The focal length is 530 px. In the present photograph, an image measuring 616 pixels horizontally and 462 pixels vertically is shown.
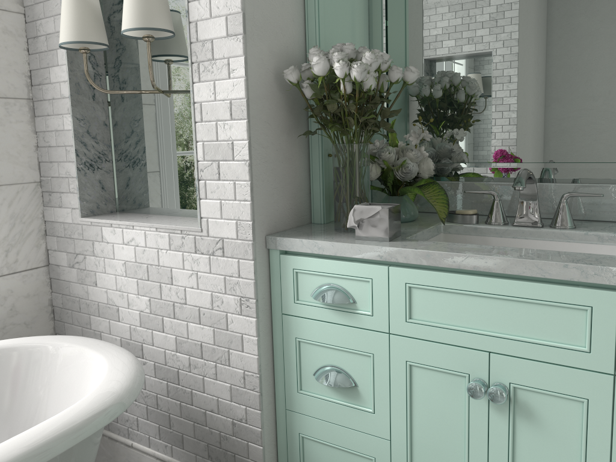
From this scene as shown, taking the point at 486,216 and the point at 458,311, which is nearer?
the point at 458,311

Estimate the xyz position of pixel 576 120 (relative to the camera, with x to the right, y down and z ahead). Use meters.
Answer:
(0.97, -0.32, 1.92)

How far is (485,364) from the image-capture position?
4.85 feet

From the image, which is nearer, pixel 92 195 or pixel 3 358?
pixel 3 358

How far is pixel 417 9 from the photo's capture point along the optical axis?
218 cm

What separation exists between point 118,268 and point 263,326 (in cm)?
73

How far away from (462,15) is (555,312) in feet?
4.11

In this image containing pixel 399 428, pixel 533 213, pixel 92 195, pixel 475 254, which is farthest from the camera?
pixel 92 195

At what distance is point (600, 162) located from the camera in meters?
1.89

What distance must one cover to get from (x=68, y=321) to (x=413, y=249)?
1.70 metres

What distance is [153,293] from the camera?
2085mm

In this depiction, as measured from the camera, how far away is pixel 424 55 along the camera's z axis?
7.19 feet

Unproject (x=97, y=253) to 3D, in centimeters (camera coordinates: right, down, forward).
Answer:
(-89, 19, 224)

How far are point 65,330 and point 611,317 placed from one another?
2200 mm

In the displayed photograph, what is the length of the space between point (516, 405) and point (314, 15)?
1.44 m

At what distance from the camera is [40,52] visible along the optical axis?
2.29m

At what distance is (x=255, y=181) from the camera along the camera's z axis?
1.78 metres

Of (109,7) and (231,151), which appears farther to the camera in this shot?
(109,7)

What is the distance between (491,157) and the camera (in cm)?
210

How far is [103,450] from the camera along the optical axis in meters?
2.42

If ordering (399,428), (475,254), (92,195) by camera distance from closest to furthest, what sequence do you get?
(475,254) → (399,428) → (92,195)

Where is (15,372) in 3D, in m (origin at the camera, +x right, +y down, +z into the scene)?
(-1.05, 0.59, 1.92)

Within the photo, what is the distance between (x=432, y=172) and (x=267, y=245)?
2.25 feet
